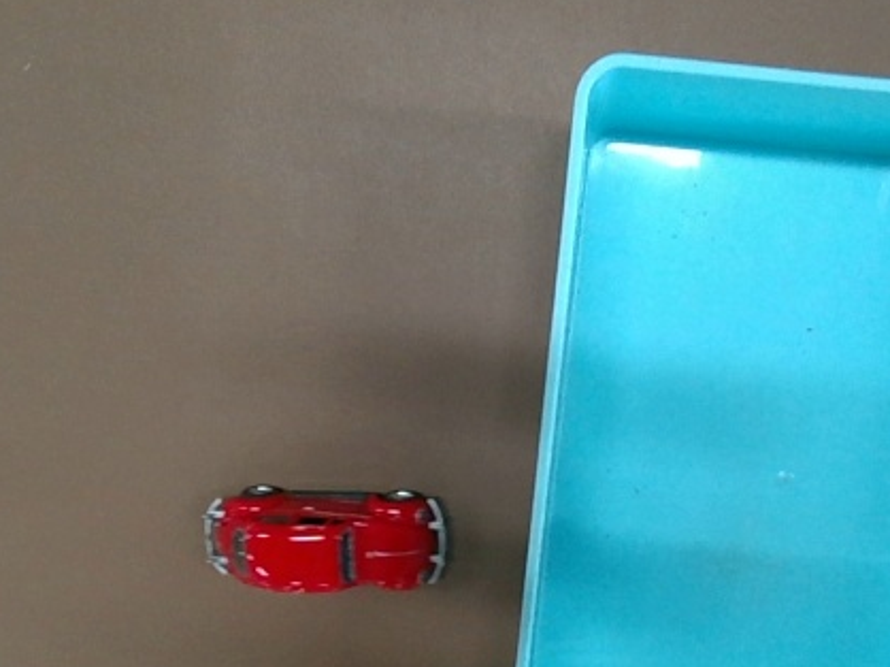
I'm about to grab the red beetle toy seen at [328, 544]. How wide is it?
5.0 cm

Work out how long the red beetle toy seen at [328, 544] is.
11.9 cm

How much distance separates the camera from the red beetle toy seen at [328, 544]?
37.8 cm

